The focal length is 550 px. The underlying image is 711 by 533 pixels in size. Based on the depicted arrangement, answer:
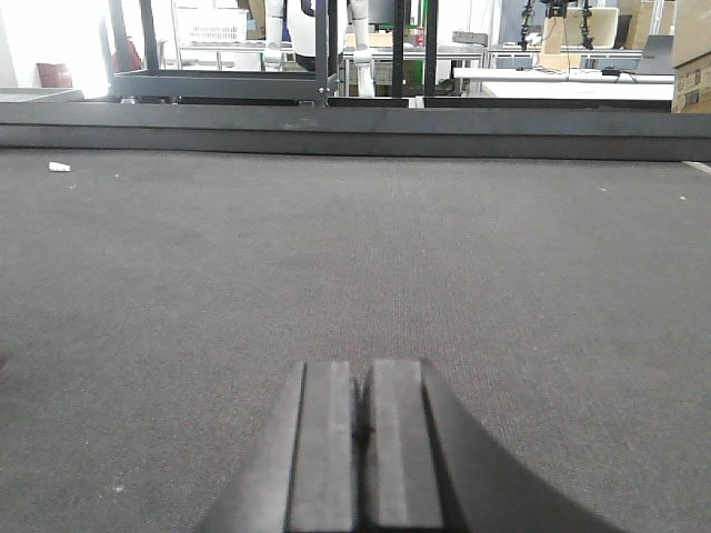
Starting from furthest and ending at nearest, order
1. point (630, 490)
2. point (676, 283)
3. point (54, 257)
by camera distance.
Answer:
point (54, 257) > point (676, 283) > point (630, 490)

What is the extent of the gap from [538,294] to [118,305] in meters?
0.357

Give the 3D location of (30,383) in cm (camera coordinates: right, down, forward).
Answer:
(-21.1, 9.0, 35.8)

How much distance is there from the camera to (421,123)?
931mm

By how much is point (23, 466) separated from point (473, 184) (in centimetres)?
64.2

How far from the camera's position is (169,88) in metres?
1.636

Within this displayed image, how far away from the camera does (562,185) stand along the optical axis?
2.570 ft

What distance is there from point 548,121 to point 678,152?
226 mm

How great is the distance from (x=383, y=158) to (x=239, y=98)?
0.880m

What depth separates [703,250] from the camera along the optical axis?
571 mm

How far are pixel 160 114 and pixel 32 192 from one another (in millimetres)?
279

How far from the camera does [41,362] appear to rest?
0.380 metres

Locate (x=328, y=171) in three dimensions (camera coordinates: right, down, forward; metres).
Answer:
(-0.042, -0.117, 0.856)

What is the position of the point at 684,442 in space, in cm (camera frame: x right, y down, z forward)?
(18.8, 11.2, 31.4)

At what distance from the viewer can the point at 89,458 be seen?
11.77 inches

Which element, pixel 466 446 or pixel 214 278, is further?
pixel 214 278

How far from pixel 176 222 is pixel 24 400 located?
0.322 m

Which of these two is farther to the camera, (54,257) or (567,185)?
(567,185)

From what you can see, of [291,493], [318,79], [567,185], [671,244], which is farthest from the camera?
[318,79]

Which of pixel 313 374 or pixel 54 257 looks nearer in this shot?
pixel 313 374

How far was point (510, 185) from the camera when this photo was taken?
78.6 cm

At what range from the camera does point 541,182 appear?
80.0cm

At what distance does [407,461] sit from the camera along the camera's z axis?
0.082 metres
